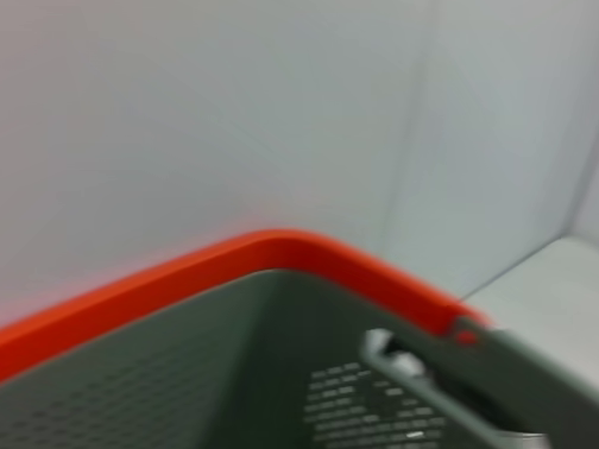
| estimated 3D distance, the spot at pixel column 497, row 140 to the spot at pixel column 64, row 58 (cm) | 40.8 |
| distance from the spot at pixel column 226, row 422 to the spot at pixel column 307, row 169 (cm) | 17.4 |
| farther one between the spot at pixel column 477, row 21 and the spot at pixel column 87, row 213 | spot at pixel column 477, row 21 |
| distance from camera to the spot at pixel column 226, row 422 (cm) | 47.0 |
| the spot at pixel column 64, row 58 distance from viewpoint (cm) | 29.6 |
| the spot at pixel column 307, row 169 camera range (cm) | 44.3 |
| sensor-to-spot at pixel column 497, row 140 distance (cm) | 61.2 |
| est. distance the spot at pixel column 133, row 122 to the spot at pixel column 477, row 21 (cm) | 27.8 |
